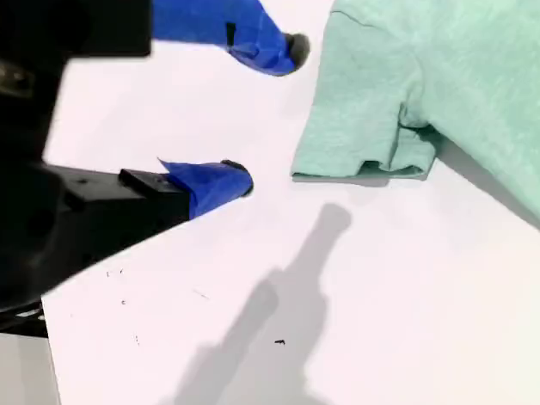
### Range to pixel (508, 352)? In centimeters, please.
11.0 cm

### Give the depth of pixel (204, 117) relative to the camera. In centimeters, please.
26.7 cm

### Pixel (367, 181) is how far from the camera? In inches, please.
6.5 in

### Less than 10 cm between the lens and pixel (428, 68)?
Nope

